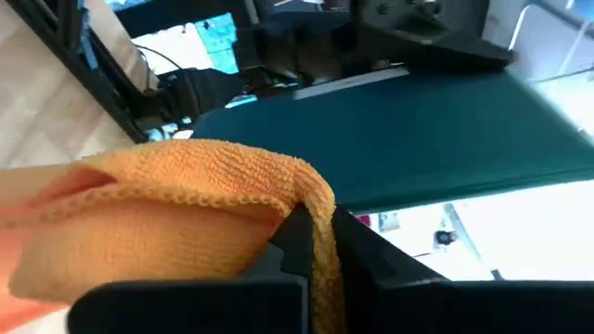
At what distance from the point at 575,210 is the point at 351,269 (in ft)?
12.073

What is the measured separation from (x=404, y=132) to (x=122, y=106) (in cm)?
46.0

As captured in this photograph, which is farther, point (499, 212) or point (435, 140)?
point (499, 212)

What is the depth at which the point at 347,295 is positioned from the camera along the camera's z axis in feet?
0.243

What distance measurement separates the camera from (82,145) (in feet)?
1.293

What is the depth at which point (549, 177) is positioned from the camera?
4.29 inches

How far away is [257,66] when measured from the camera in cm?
28.3

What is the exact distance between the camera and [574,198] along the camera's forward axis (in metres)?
2.738

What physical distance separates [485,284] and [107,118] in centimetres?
52.7

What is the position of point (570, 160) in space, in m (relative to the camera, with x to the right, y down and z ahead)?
(0.101, -0.002, 0.111)

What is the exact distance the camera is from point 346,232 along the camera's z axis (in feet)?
0.267

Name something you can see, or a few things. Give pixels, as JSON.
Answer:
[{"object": "cloth", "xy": [168, 233]}]

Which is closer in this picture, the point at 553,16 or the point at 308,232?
the point at 308,232

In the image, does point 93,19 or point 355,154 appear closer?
point 355,154

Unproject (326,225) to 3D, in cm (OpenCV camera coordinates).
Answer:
(0.9, 1.8, 9.0)

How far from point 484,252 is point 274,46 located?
12.940ft

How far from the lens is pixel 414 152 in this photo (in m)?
0.127

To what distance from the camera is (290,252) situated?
0.228 ft
